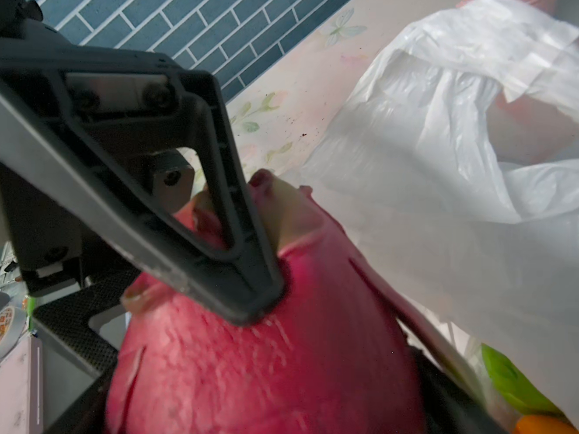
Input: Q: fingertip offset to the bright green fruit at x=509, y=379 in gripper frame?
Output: Right by 17.8 cm, then down by 11.8 cm, then forward by 7.0 cm.
